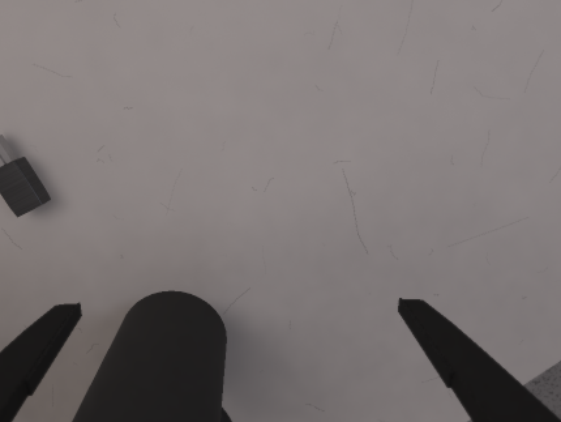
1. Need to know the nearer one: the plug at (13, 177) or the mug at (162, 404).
the mug
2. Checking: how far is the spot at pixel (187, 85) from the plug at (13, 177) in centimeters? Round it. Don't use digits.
ten centimetres
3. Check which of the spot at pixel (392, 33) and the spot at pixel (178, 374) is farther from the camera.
the spot at pixel (392, 33)
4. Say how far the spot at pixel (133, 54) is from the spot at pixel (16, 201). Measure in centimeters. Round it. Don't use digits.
ten centimetres
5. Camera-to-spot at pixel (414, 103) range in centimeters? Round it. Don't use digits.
twenty-five centimetres
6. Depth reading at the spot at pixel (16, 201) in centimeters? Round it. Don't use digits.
twenty-three centimetres
